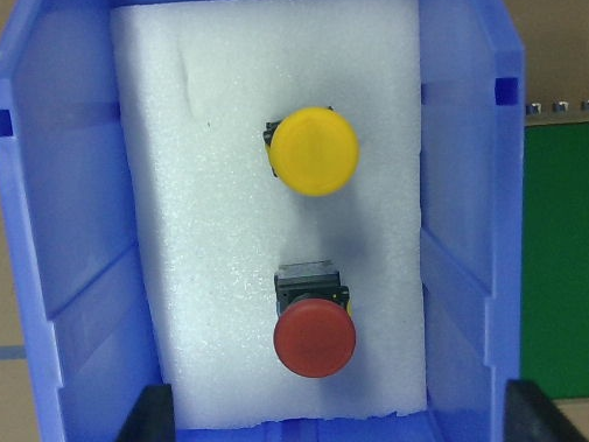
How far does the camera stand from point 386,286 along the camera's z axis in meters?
0.327

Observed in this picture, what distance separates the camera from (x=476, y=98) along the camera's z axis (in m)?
0.218

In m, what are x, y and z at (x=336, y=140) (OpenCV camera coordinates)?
(0.018, -0.035, 0.233)

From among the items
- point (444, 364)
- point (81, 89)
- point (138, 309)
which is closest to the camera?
point (81, 89)

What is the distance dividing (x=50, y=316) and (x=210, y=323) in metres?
0.120

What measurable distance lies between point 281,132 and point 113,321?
0.139 m

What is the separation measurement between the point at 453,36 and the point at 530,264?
126mm

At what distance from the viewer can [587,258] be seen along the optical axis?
285mm

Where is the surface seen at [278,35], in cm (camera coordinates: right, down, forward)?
(-0.9, -10.3, 29.8)

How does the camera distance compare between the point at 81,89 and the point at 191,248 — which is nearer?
the point at 81,89

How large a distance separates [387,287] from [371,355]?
1.76 inches

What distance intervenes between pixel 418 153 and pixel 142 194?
162mm

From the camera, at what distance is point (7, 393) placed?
379 millimetres

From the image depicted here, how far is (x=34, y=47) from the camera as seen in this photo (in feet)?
0.720

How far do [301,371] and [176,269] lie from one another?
108 mm

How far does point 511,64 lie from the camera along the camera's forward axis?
19.7 centimetres

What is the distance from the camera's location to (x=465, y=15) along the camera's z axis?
222mm

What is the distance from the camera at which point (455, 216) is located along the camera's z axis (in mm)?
255

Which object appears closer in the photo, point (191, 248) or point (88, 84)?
point (88, 84)

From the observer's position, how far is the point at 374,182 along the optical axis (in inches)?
12.34

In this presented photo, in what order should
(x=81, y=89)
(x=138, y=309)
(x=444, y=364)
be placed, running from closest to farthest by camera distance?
(x=81, y=89) < (x=444, y=364) < (x=138, y=309)

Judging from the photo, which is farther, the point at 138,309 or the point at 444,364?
the point at 138,309

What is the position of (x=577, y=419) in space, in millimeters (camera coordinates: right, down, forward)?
(198, 139, 383)
